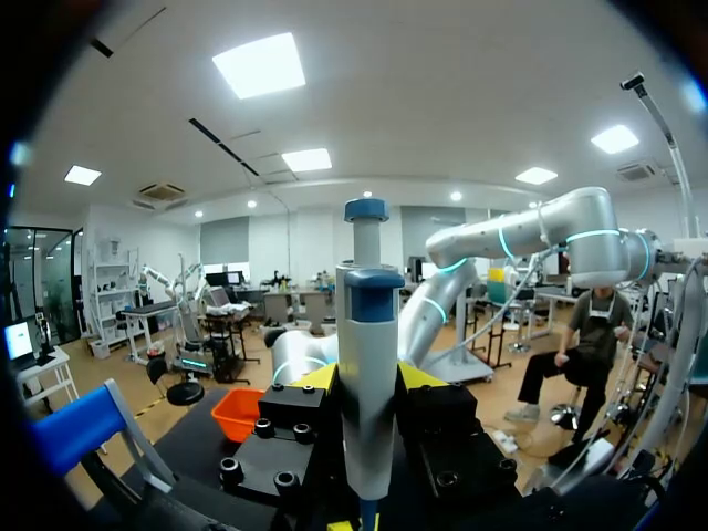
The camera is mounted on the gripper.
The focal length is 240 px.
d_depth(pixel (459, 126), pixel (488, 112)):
0.37 m.
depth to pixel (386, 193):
4.33 m.
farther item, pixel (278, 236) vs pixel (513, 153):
Pixel (278, 236).
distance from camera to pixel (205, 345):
2.20 m.
